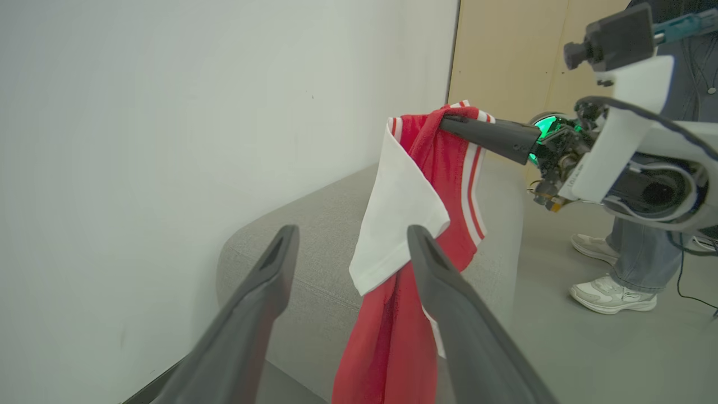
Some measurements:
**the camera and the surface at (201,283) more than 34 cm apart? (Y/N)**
Y

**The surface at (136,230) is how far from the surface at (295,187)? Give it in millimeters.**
372 mm

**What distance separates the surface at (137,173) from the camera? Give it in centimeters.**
43.5 cm

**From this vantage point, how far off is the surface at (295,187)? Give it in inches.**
29.7 in

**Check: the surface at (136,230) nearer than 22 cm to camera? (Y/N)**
N

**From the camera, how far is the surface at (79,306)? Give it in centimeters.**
40.6 cm

